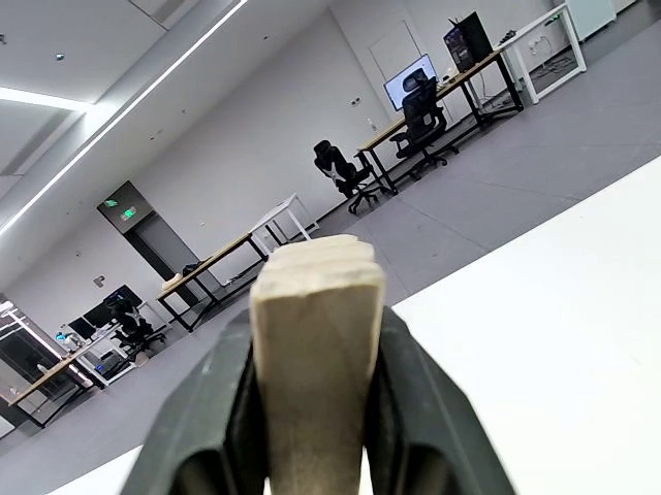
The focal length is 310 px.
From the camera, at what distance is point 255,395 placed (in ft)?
0.204

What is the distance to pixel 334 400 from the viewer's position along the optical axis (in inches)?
2.54

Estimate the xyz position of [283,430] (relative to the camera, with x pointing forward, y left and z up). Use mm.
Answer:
(66, 9, -33)

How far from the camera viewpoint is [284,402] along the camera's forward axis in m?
0.064

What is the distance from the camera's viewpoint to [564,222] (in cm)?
32.1

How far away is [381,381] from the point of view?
6.2 cm

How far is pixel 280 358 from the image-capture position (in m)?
0.061

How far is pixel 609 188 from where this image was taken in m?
0.316

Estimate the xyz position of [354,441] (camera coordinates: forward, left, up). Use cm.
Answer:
(6.8, -0.6, -3.7)

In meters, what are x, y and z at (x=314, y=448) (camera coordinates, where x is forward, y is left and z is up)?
(0.068, 0.002, -0.038)

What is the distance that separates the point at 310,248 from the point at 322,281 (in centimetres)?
1.9

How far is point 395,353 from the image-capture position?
64 mm

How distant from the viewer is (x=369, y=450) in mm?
68
